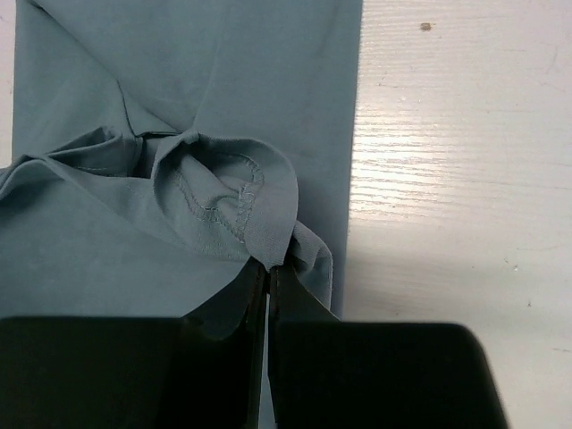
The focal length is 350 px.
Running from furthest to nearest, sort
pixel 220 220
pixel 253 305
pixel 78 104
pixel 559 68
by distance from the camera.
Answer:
pixel 78 104
pixel 559 68
pixel 220 220
pixel 253 305

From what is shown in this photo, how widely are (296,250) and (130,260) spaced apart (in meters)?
0.125

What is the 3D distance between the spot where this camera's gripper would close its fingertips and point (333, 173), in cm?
9.7

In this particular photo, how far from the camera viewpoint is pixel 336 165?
0.226 metres

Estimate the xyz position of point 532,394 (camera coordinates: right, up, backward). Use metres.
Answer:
(0.146, -0.104, -0.205)

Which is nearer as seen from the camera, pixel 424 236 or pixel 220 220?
pixel 220 220

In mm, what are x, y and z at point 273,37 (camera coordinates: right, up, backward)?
(-9, 121, -232)

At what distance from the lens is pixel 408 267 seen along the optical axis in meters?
0.218

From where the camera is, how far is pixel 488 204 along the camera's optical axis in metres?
0.209

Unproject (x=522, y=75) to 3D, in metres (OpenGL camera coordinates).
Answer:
(0.141, 0.086, -0.206)

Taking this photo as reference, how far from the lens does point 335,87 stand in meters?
0.227

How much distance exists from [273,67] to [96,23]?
12.5 cm

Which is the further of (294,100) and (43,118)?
(43,118)

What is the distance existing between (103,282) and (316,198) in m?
0.145

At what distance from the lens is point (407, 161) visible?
0.218m

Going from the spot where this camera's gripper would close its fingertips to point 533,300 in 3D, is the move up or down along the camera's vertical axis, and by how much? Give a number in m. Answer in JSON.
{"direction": "down", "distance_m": 0.031}

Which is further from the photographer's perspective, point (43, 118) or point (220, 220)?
point (43, 118)

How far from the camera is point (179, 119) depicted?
237 millimetres

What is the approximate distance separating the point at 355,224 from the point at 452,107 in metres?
0.093

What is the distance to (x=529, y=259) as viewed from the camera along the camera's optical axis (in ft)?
0.673

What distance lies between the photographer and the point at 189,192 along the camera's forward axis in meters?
0.149

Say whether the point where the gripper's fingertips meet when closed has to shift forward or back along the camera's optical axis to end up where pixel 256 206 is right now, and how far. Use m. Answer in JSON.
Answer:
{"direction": "back", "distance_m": 0.019}

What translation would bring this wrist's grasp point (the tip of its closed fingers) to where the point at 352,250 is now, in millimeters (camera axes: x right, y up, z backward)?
(49, -3, -75)

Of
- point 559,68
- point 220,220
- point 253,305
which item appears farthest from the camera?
point 559,68

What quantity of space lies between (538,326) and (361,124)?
0.161m

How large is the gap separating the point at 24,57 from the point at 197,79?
14.9 centimetres

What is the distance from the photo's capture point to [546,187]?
0.668 ft
